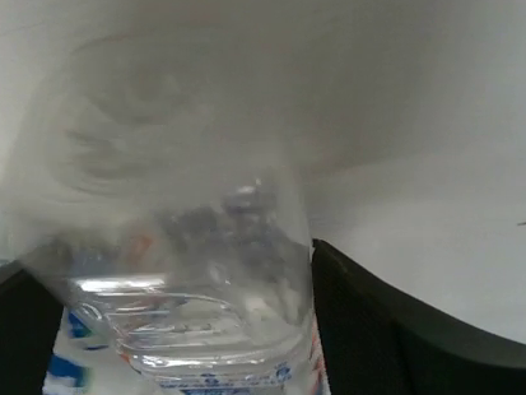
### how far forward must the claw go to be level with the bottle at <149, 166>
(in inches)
Roughly 0.5 inches.

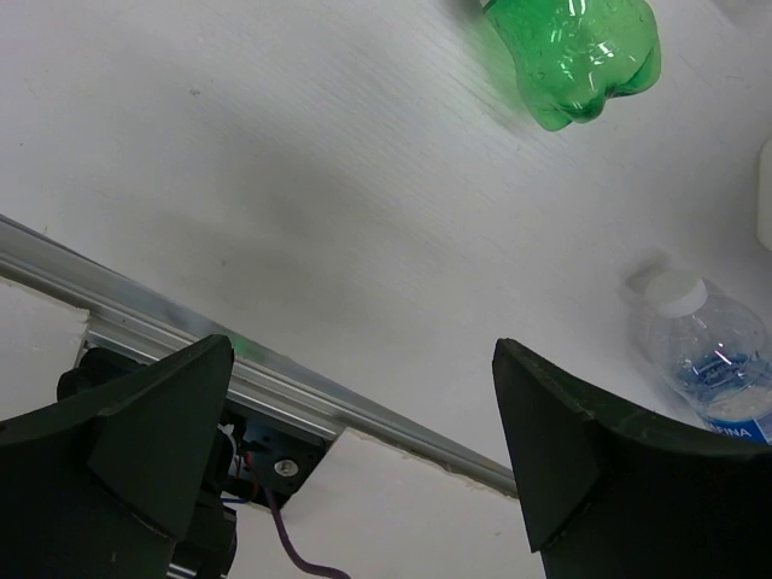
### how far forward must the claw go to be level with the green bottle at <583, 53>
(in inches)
Roughly 5.1 inches.

